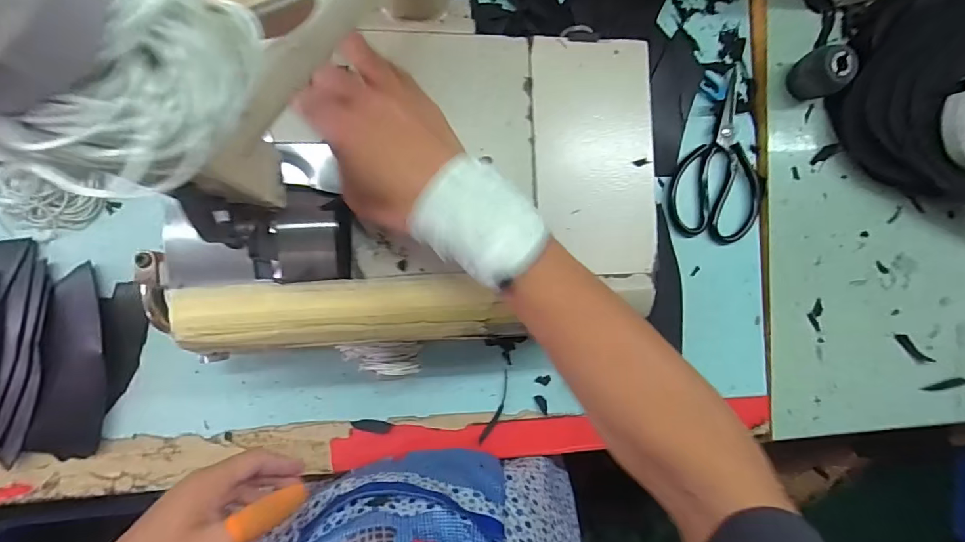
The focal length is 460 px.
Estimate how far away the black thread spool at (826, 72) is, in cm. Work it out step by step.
Edge pixels: (787, 90), (857, 55)
True size ~ 8.2 cm
Size in the image = sqrt((857 - 787)**2 + (90 - 55)**2) = 78 px
Depth = focal length * true size / size in the image = 460 * 8.2 / 78 = 48.4 cm
